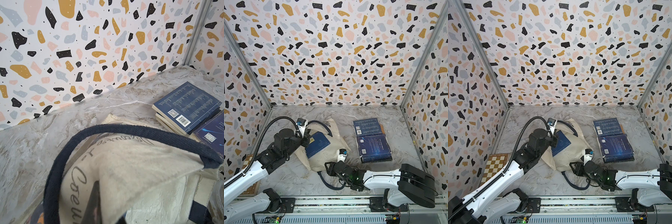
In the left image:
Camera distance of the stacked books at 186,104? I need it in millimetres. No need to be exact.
432
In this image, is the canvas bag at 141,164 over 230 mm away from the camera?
No
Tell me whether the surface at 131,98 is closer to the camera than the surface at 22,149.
No
